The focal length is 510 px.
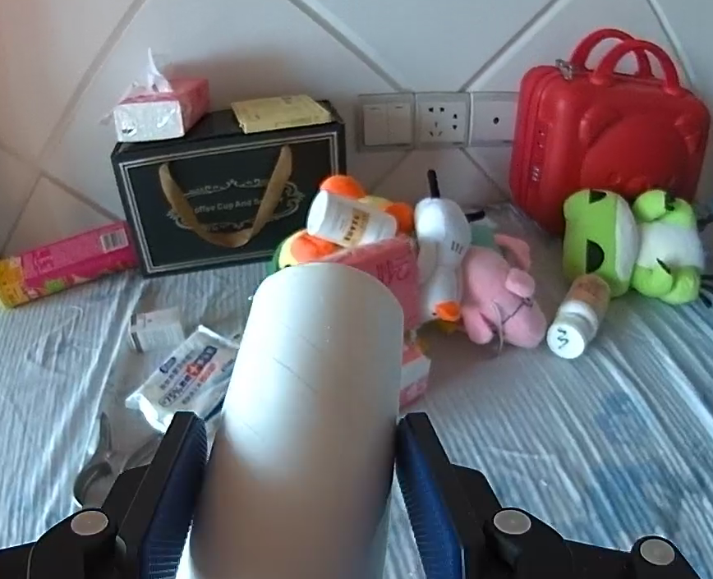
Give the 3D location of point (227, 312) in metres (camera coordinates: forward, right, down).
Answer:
(0.580, -0.150, 0.027)

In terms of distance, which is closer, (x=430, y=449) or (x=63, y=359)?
(x=430, y=449)

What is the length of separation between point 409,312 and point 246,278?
259mm

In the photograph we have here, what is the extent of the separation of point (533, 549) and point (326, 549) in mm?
39

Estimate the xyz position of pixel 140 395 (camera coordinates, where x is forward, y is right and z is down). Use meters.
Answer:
(0.425, -0.195, 0.097)

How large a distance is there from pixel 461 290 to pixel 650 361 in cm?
25.3

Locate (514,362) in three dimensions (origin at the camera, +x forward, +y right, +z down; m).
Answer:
(0.516, 0.168, 0.076)

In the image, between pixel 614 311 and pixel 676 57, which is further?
pixel 676 57

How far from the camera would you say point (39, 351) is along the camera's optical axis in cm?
52.2

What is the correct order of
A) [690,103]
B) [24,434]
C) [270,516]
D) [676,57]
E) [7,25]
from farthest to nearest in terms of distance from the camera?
1. [676,57]
2. [690,103]
3. [7,25]
4. [24,434]
5. [270,516]

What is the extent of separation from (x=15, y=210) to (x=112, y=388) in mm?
416

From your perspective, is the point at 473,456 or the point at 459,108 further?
the point at 459,108

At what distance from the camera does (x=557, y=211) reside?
65.4cm

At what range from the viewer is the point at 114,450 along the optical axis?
0.409 meters

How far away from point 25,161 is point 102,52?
0.694 ft

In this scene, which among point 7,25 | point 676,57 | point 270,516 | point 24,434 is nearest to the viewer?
point 270,516

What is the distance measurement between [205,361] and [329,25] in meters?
0.456

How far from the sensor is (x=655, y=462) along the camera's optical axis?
0.404m

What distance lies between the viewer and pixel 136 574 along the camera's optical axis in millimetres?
65

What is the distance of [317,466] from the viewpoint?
99mm

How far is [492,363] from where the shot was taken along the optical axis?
0.516 meters

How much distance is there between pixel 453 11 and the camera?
2.026ft

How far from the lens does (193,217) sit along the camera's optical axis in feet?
1.942
